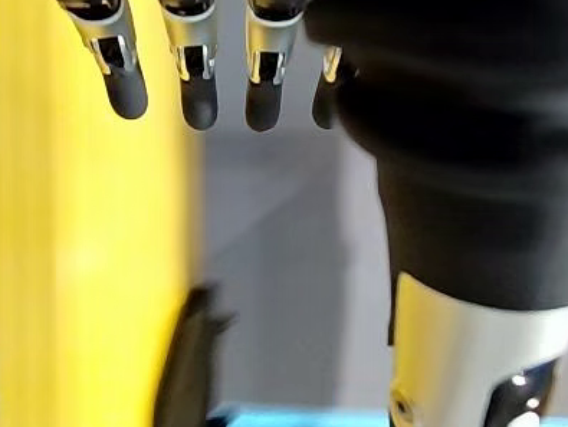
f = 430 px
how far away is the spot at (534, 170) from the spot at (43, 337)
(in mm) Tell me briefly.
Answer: Straight-line distance, the spot at (43, 337) to the spot at (534, 170): 237 millimeters.
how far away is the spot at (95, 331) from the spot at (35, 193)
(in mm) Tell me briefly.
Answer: Straight-line distance, the spot at (35, 193) to the spot at (95, 331): 86 millimeters.
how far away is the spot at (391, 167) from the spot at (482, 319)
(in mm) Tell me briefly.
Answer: Straight-line distance, the spot at (482, 319) to the spot at (391, 167): 29 millimeters.
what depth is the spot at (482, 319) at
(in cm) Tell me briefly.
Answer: The camera is separated from the spot at (482, 319) by 7.1 centimeters.
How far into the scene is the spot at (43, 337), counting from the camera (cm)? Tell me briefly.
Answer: The spot at (43, 337) appears at a camera distance of 21.9 centimeters.
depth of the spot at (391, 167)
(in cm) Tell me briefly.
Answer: Measured from the camera, the spot at (391, 167) is 6.5 centimeters away.
